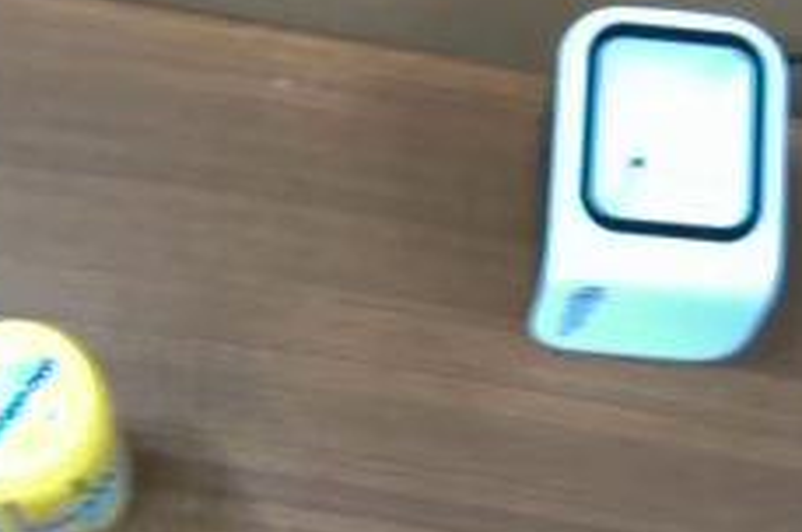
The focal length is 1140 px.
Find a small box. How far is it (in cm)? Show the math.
Position in the image: (670, 106)
Opposite edges: (650, 355), (686, 10)
Apparent size = √((686 - 650)² + (355 - 10)²) = 347 px
Physical size ≈ 13.8 cm
Depth = focal length · physical size / apparent size = 1140 · 13.8 / 347 = 45.3 cm
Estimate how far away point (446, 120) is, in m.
0.532
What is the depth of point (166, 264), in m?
0.490
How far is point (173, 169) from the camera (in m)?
0.513
